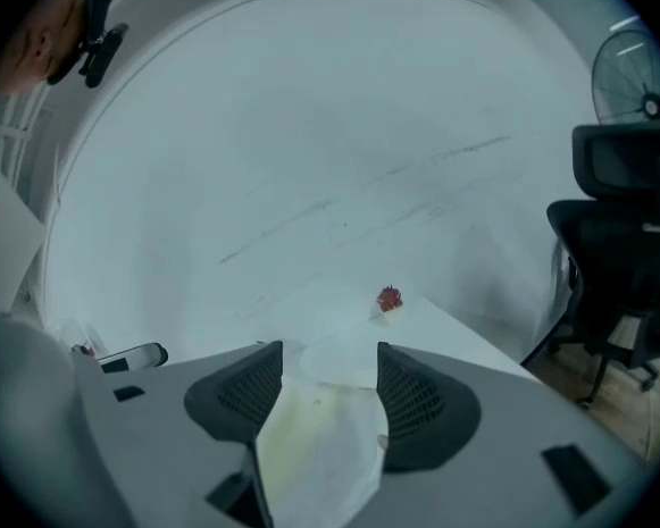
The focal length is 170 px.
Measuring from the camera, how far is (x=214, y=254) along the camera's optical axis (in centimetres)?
38.9

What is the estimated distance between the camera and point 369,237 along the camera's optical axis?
0.386 m

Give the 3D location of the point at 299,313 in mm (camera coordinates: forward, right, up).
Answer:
(417, -77, -125)

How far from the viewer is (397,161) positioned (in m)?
0.354

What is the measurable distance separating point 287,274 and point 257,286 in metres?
0.086

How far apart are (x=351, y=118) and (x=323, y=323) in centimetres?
51.2

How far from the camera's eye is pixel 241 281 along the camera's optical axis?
40.2 centimetres

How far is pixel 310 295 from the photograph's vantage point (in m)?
0.409

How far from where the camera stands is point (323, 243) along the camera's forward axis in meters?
0.387

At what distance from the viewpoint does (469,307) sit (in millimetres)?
423

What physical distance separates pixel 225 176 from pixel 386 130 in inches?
16.23

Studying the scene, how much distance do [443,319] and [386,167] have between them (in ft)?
1.168

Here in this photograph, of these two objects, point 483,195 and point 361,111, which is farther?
point 483,195

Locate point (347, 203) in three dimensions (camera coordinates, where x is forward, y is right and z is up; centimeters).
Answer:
(37.2, 3.8, 13.6)

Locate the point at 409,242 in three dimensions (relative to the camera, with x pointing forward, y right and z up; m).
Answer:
(0.388, 0.192, 0.051)

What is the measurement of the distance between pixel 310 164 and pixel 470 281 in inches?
20.91

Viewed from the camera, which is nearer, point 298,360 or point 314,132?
point 314,132

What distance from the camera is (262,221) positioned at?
37.7cm

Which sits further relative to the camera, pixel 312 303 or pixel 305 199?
pixel 312 303

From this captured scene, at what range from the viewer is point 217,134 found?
1.093 feet

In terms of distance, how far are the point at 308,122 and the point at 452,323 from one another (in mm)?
537
